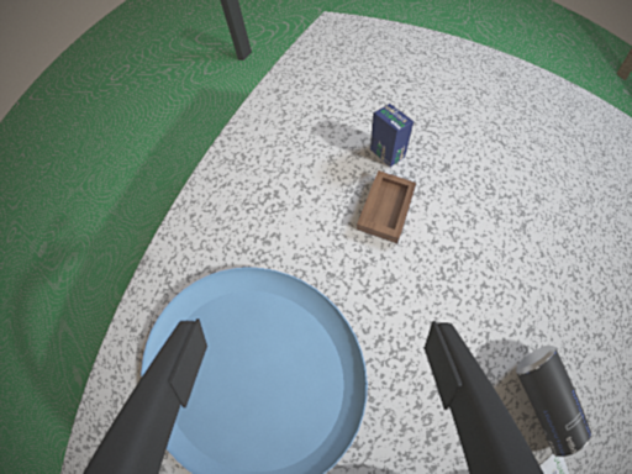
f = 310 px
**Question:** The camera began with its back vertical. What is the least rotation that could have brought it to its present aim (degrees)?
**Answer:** 65

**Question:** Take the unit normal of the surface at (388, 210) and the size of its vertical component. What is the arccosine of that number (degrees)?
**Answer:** 0

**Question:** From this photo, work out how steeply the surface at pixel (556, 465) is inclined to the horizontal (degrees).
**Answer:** 0

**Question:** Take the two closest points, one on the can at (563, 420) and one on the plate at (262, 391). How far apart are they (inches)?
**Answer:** 7

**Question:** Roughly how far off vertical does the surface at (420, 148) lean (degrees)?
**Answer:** 90

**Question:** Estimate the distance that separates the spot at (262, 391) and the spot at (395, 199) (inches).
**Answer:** 11

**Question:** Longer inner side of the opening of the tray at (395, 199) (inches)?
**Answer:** 3

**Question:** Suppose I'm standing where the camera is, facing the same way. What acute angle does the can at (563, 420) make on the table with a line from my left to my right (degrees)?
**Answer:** 65

